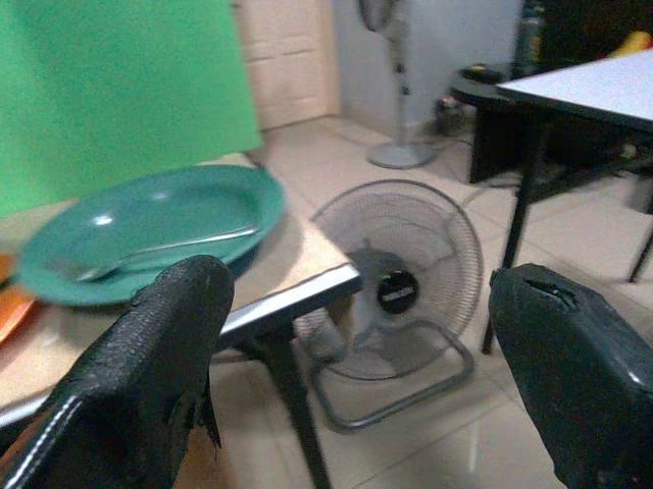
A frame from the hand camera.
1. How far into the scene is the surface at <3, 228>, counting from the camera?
19.4 inches
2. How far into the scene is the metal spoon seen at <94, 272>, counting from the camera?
13.9 inches
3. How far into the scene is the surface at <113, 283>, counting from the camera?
13.5 inches
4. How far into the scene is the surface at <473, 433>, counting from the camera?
35.1 inches
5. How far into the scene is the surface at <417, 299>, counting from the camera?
34.9 inches
